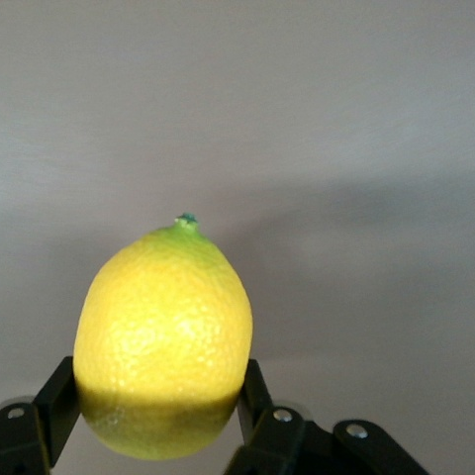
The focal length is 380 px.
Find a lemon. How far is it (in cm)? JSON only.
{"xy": [162, 345], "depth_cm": 11.4}
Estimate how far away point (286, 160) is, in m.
0.21
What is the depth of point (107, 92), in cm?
20.9
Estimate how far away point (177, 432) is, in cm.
12.0
